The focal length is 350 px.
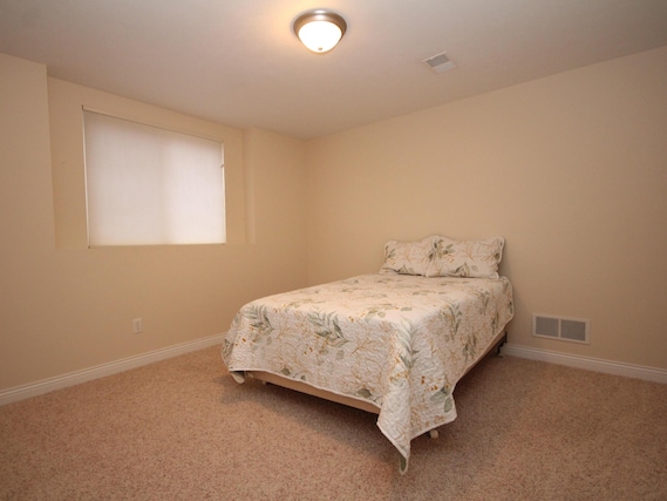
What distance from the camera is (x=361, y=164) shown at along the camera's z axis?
3.88 metres

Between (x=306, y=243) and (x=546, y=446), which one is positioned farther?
(x=306, y=243)

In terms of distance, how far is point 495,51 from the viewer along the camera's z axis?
91.8 inches

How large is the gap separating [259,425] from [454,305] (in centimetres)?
128

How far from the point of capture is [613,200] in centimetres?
257

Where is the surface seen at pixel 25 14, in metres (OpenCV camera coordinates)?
(-1.62, -1.24, 1.78)

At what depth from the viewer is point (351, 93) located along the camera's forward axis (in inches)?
115

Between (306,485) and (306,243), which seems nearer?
(306,485)

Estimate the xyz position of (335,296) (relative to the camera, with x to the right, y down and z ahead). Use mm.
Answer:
(13, 303, 2300)

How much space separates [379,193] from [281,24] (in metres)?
2.08

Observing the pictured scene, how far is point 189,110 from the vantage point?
3.20 metres

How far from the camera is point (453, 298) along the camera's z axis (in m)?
2.11

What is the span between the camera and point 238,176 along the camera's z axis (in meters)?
3.80

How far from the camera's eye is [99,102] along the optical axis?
2698mm

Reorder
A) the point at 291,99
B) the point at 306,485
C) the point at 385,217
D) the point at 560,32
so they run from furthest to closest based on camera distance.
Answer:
the point at 385,217, the point at 291,99, the point at 560,32, the point at 306,485

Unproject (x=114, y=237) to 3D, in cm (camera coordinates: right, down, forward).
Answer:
(-181, -11, 281)

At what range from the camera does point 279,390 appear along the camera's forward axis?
7.72ft

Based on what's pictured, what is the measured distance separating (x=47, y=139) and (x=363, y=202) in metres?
2.79

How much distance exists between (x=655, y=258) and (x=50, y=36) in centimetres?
409

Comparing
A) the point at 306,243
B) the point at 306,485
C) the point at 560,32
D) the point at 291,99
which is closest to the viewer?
the point at 306,485

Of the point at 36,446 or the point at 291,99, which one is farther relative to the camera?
the point at 291,99

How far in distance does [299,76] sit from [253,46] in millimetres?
501

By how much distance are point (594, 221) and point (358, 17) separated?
2206 millimetres
